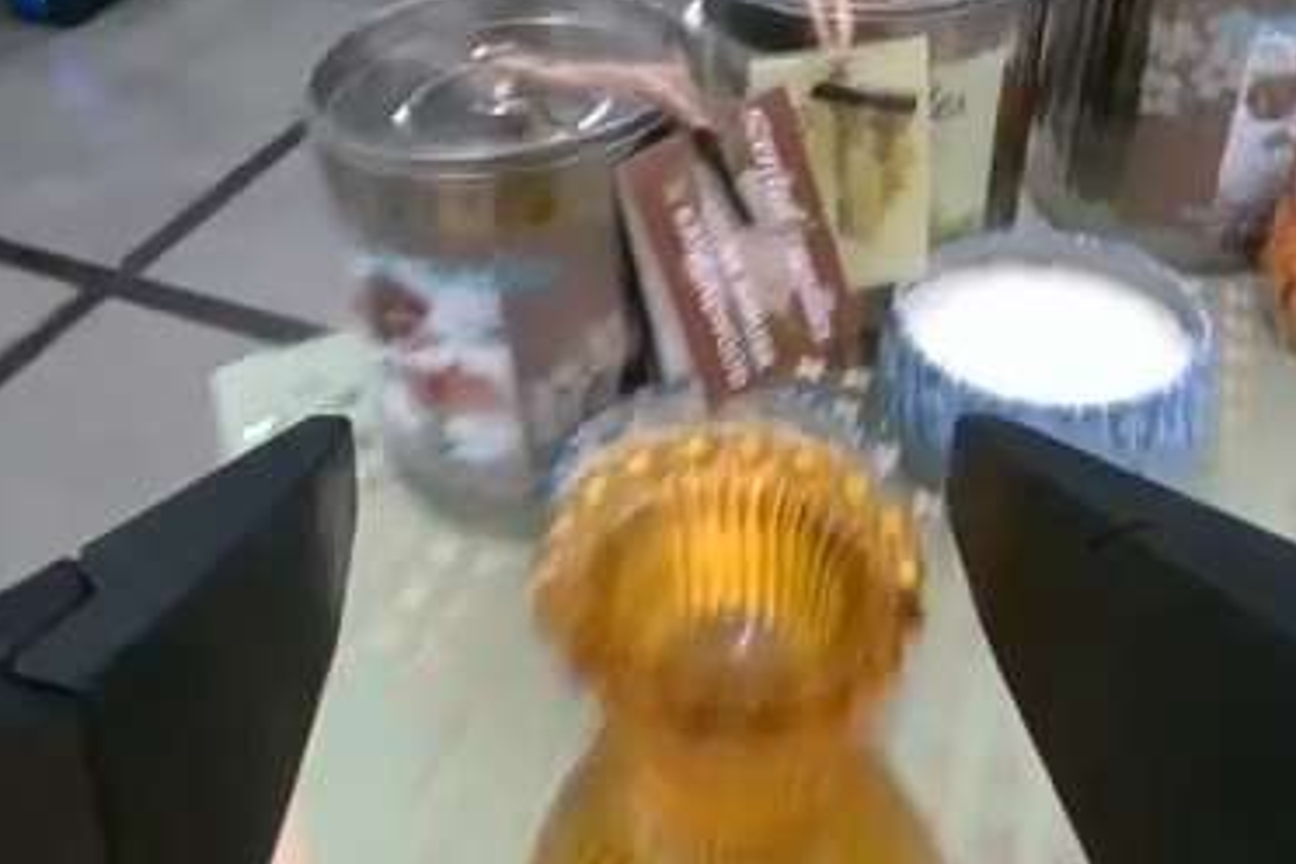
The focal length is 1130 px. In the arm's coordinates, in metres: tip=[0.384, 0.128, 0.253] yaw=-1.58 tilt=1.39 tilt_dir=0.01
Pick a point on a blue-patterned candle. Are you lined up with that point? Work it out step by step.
Blue-patterned candle: at (1050, 336)
Going straight down, the gripper lands at: (679, 619)
Offset right in the image ~ 0.081 m
Offset up in the image ~ 0.106 m
Image right, in the arm's axes = (cos(yaw), sin(yaw)) = (cos(-1.58), sin(-1.58)) = (-0.009, -1.000)
Image up, in the arm's axes = (-sin(yaw), cos(yaw)) = (1.000, -0.009)
Move = offset right * image right + offset up * image up = 0.081 * (-0.009, -1.000) + 0.106 * (1.000, -0.009) = (0.105, -0.082) m
Target = tip + move = (0.384, 0.128) + (0.105, -0.082) = (0.489, 0.046) m
Distance to move = sqrt(0.105**2 + (-0.082)**2) = 0.133 m
Lined up (within 0.02 m)? 0.133 >= 0.02, so no
